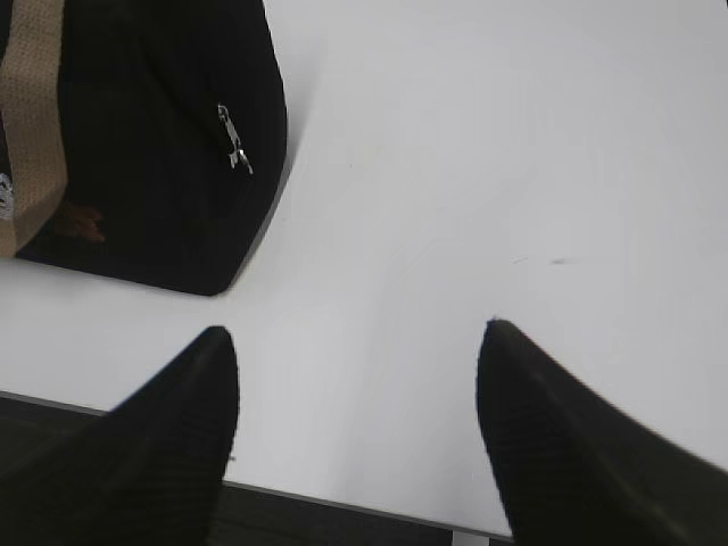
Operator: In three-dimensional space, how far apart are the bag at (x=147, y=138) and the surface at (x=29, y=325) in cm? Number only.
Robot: 15.8
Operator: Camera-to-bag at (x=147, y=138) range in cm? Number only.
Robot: 28.2
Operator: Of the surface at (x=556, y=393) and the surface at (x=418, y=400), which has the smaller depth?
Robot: surface at (x=556, y=393)
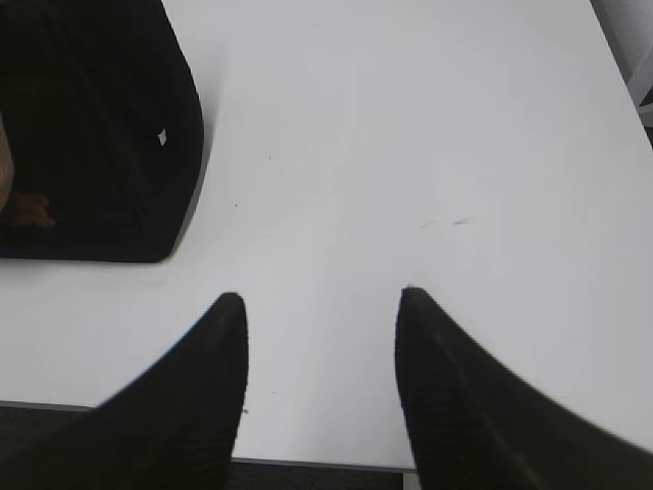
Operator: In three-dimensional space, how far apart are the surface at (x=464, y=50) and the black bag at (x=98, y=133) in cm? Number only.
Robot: 36.6
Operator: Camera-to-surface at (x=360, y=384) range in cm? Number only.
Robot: 31.9
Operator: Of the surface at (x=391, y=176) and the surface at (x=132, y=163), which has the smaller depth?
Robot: surface at (x=132, y=163)
